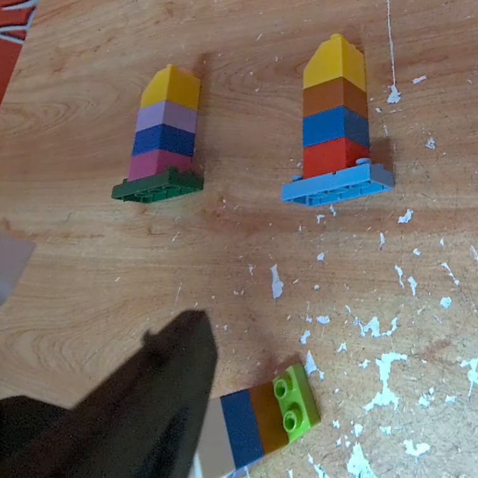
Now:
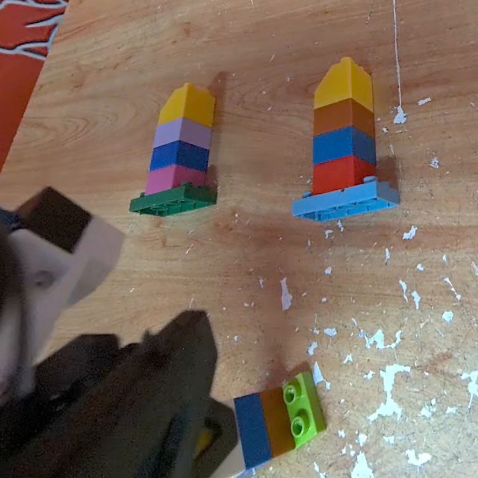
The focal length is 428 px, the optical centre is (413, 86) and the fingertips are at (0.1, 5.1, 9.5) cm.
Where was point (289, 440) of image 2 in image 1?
[282, 435]
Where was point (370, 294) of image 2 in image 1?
[364, 280]
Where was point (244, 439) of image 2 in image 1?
[233, 437]
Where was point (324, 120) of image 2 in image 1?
[314, 100]
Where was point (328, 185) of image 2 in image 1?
[319, 168]
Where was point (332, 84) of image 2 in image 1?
[321, 63]
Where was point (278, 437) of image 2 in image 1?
[269, 434]
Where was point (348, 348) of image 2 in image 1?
[342, 336]
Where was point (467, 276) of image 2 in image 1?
[466, 261]
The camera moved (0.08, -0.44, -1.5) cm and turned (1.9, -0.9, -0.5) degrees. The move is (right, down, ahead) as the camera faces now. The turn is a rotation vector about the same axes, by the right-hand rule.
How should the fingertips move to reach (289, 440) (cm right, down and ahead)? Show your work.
Match in image 1: (282, 435)
Lens distortion: small, but non-square pixels can throw off triangulation
Estimated depth ~ 24.8 cm
Right of the camera ~ -7.2 cm
Down from the camera ~ 19.1 cm
From the fingertips = (right, down, depth) - fingertips = (-7.2, 19.1, 24.8) - (0.1, 5.1, 9.5) = (-7.3, 14.0, 15.3) cm
Between the fingers? no
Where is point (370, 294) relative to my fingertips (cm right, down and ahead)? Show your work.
Match in image 1: (364, 280)
Lens distortion: small
With the camera's turn undone = (364, 280) rotated by (-1.9, 0.9, 0.5) degrees = (368, 297)
Shift in y = 297 - 294 = 3 px, too small to triangulate
Estimated depth ~ 27.6 cm
Right of the camera ~ -2.8 cm
Down from the camera ~ 12.5 cm
From the fingertips = (right, down, depth) - fingertips = (-2.8, 12.5, 27.6) - (0.1, 5.1, 9.5) = (-2.9, 7.4, 18.1) cm
Between the fingers? no
